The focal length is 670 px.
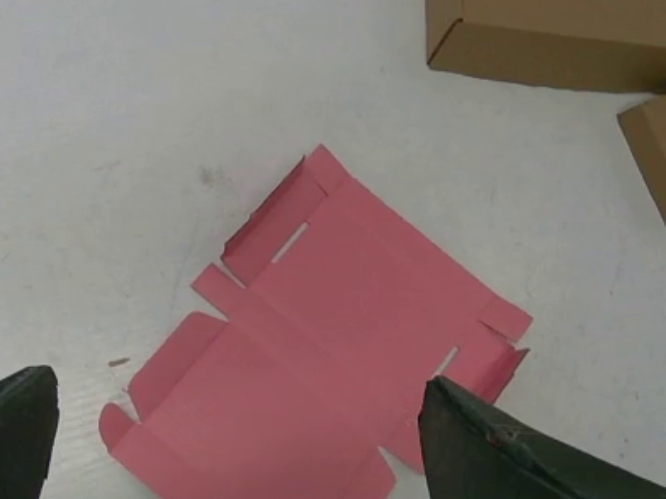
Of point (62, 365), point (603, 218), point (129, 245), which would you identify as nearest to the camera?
point (62, 365)

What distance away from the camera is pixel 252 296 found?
406mm

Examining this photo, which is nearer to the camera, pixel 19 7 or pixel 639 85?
pixel 19 7

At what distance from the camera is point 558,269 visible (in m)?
0.457

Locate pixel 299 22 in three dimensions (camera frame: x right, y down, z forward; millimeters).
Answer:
(-24, -152, 467)

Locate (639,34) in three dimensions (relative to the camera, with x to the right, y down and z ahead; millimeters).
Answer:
(193, -135, 459)

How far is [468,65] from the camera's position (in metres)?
0.472

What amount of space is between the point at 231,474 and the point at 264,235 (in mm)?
147

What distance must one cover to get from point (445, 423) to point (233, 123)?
339mm

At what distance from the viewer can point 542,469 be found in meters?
0.091

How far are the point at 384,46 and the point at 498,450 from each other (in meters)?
0.411

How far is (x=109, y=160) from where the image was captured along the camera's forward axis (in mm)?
410

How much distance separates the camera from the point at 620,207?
0.480m

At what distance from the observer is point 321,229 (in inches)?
16.85

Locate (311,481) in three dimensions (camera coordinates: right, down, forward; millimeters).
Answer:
(-12, 136, 383)

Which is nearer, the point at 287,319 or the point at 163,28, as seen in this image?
the point at 287,319

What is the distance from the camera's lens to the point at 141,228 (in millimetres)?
402

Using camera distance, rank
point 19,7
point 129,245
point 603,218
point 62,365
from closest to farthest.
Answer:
point 62,365 < point 129,245 < point 19,7 < point 603,218

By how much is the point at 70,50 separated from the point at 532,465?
417mm

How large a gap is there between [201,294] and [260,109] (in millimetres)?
130

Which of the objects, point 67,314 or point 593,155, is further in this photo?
point 593,155

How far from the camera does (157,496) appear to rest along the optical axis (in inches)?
14.19

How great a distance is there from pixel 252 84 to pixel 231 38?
35mm
